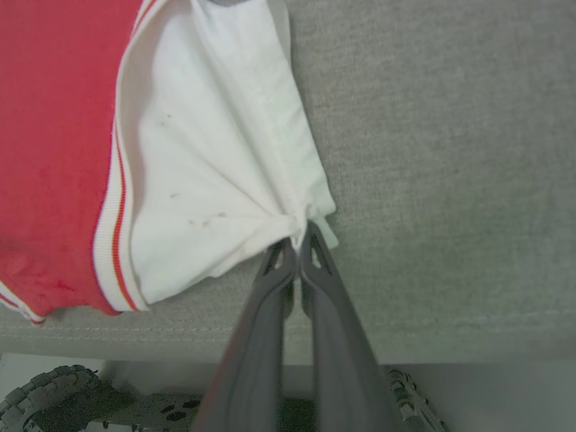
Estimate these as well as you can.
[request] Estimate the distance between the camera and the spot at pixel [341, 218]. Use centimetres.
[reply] 11.5 centimeters
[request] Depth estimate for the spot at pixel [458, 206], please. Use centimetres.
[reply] 10.5 centimeters
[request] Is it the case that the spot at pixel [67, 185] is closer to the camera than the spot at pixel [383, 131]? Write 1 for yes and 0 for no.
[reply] 0
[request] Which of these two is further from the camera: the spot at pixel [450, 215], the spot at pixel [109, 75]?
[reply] the spot at pixel [109, 75]
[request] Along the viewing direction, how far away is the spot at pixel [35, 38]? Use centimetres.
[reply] 15.1 centimeters
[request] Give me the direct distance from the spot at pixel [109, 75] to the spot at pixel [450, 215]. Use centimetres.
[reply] 16.5 centimeters
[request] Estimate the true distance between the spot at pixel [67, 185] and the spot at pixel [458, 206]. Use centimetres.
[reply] 18.5 centimeters
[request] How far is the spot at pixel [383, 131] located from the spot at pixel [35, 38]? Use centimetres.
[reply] 18.7 centimeters
